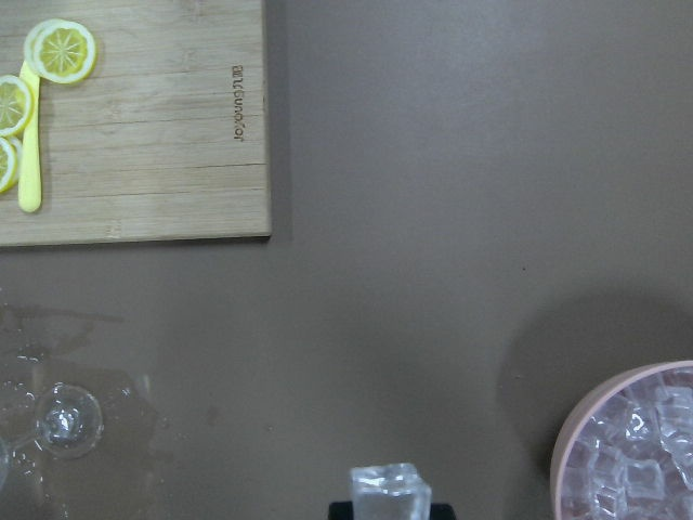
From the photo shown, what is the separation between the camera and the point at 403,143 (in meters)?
0.454

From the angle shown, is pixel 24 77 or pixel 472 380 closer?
pixel 472 380

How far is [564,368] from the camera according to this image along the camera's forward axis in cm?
43.2

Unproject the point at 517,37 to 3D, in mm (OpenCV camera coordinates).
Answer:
(152, -198, 449)

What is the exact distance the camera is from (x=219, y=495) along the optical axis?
456 millimetres

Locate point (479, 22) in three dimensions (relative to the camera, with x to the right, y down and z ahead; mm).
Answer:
(119, -214, 452)

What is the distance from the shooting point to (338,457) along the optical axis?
1.466 ft

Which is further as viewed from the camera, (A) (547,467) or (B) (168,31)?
(B) (168,31)

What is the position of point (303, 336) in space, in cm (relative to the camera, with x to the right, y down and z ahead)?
(-4.0, 7.1, 45.5)

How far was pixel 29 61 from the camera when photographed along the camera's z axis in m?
0.465

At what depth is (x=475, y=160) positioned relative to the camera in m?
0.447

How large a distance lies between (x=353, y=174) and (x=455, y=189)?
93mm

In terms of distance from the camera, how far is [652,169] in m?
0.432

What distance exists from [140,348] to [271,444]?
0.498 ft

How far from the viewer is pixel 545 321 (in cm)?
43.5

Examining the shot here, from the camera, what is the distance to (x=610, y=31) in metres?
0.441

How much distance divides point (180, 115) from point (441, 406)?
0.353 m

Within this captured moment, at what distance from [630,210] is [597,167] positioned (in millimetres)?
47

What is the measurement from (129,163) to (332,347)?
0.253m

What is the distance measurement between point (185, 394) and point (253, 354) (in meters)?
0.074
